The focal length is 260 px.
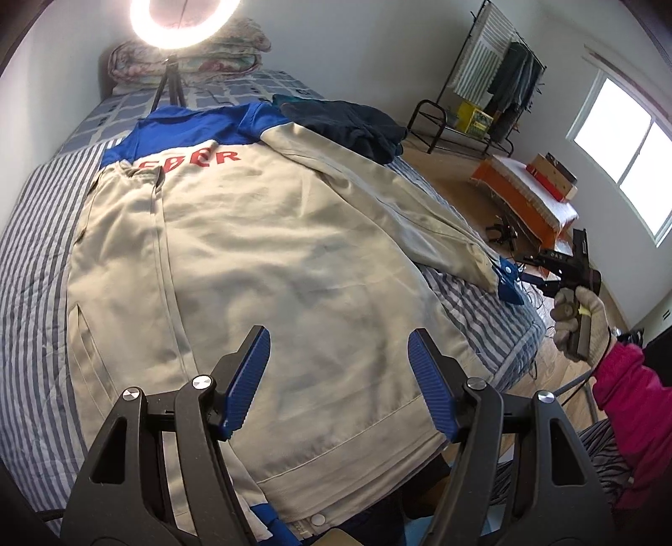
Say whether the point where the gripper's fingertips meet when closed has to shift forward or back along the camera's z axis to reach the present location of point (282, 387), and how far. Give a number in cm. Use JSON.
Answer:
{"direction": "forward", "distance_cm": 9.0}

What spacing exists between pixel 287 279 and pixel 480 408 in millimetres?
256

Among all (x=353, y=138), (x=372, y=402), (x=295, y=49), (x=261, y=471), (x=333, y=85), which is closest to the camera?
(x=261, y=471)

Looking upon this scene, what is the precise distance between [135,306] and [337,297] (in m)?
0.24

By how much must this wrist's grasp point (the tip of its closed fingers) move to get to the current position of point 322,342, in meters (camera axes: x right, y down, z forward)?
(-0.016, 0.047, 0.134)

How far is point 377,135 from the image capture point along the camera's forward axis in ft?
1.85

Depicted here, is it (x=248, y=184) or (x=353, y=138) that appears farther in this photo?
(x=353, y=138)

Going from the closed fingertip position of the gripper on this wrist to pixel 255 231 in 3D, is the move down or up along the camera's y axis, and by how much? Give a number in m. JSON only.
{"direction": "up", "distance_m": 0.082}

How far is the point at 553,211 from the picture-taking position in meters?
1.21

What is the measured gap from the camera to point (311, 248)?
34.2cm

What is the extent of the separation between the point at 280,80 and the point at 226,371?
1513 mm

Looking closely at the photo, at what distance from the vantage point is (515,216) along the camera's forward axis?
1457 millimetres

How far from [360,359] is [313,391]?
0.210 ft

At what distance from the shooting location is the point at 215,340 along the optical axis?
0.23 meters

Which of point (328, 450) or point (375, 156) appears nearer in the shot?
point (328, 450)

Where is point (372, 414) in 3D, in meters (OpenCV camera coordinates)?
(0.035, 0.151, 0.226)

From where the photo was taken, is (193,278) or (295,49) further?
(295,49)

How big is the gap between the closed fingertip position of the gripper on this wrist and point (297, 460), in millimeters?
152

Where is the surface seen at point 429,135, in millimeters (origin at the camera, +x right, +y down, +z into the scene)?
(898, -1279, 2163)

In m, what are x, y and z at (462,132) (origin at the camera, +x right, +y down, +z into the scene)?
(1.174, -1.249, 1.954)

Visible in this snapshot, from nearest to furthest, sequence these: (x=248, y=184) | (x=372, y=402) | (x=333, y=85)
(x=372, y=402), (x=248, y=184), (x=333, y=85)

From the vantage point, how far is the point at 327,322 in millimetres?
282

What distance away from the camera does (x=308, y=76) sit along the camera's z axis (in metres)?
1.49

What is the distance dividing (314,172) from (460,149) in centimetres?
261.6

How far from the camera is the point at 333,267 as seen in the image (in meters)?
0.33

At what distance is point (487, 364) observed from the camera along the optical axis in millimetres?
295

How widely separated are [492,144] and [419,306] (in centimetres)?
302.5
